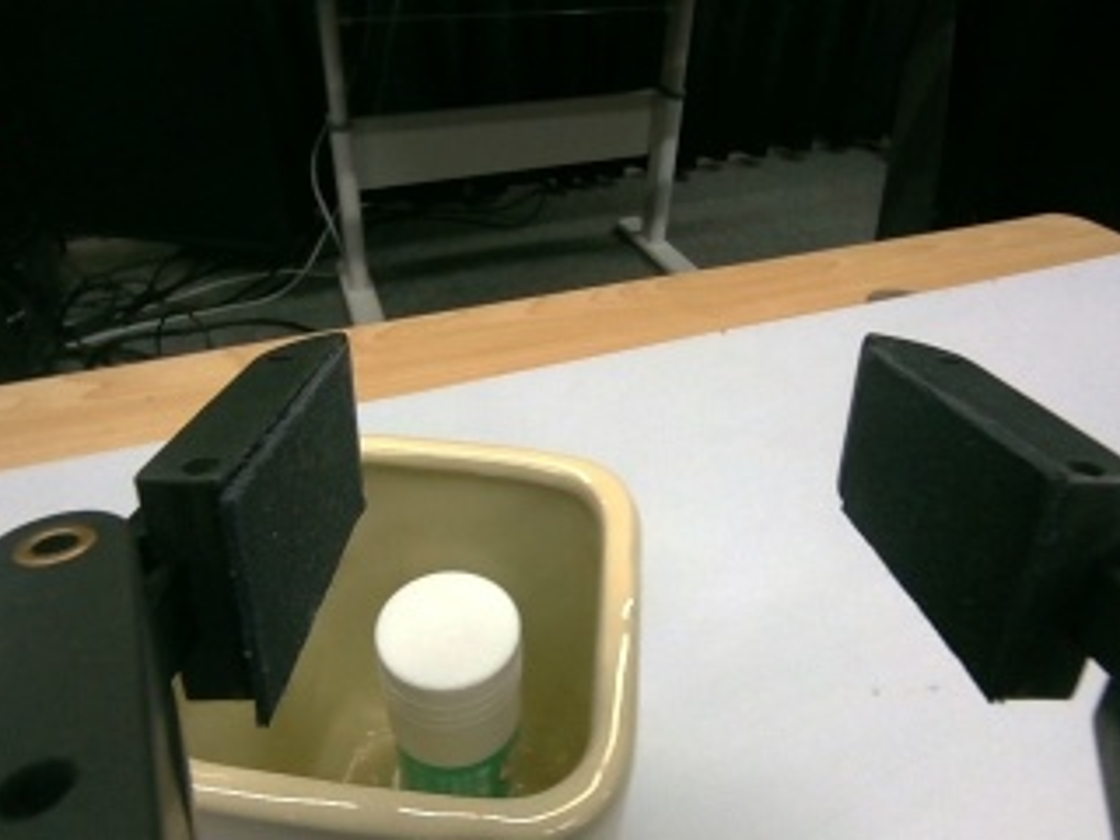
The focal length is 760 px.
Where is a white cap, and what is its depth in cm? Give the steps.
Location: (449, 638)
Edge pixels: (448, 572), (448, 764)
Span in the image = 764 - 572 = 192 px
Physical span ≈ 3.4 cm
Distance from the camera = focal length × physical span / span in the image = 760 × 3.4 / 192 = 13.5 cm
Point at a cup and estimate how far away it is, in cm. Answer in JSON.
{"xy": [600, 526], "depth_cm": 15.5}
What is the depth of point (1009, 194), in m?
1.302
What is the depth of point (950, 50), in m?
1.290
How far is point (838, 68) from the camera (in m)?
2.319
